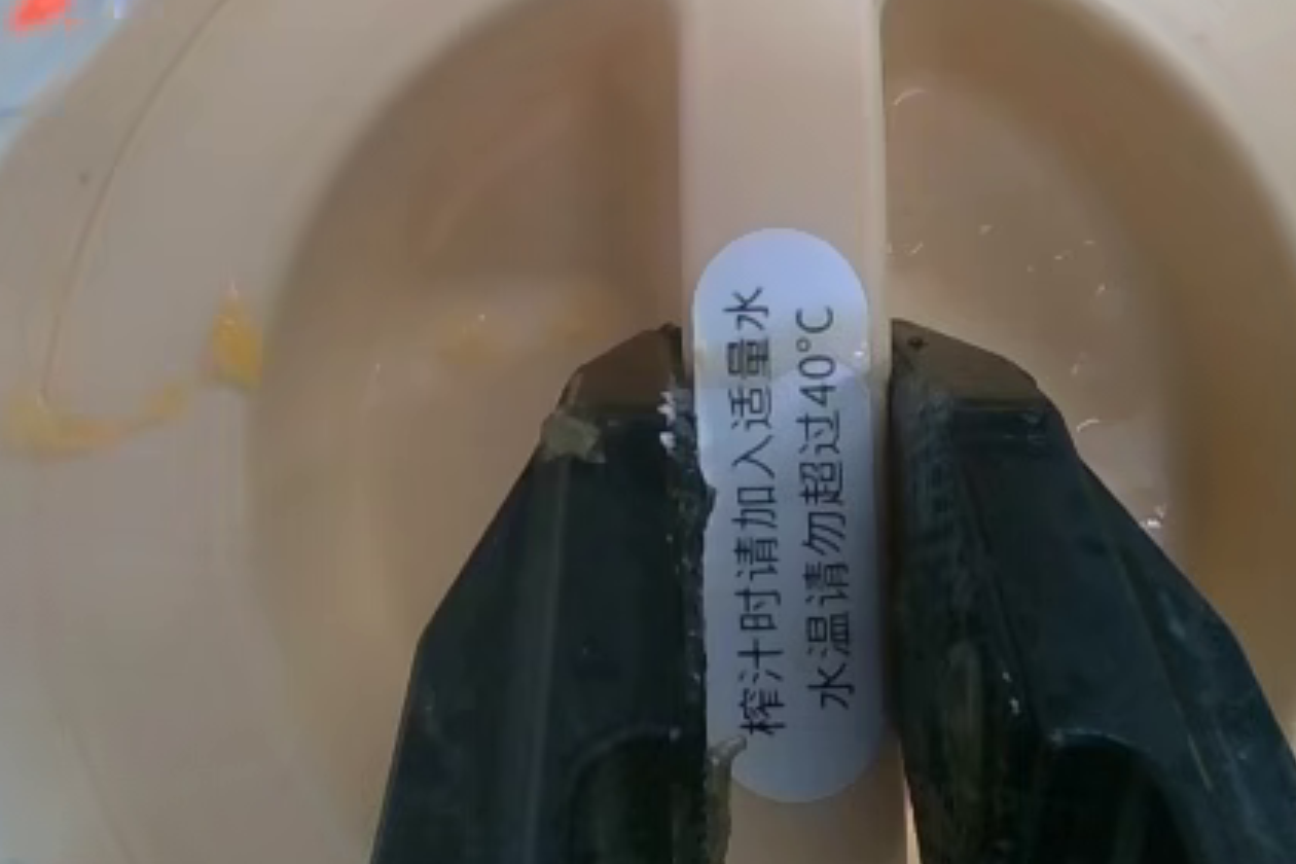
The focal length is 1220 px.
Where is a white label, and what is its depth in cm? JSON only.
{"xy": [776, 452], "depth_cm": 8.6}
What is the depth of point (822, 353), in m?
0.087
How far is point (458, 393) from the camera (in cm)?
11.2
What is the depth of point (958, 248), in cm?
11.5
